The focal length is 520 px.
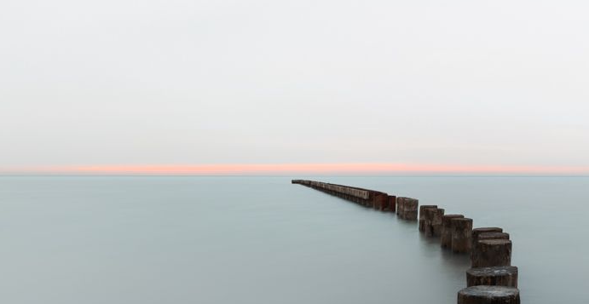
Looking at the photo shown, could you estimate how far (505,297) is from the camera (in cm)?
340

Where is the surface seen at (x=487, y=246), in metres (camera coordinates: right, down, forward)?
(2.24, 1.10, 5.82)

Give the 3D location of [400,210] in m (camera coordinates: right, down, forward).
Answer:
(3.83, 2.15, 18.27)

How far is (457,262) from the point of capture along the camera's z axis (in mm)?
8884

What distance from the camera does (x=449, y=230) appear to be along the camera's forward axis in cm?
998

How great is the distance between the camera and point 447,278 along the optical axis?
7.78m

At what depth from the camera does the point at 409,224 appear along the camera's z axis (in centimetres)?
1648

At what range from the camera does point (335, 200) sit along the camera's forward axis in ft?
106

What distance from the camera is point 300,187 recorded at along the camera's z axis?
199 feet

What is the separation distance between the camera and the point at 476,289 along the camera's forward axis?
11.8 feet

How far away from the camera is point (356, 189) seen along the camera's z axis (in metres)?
30.6
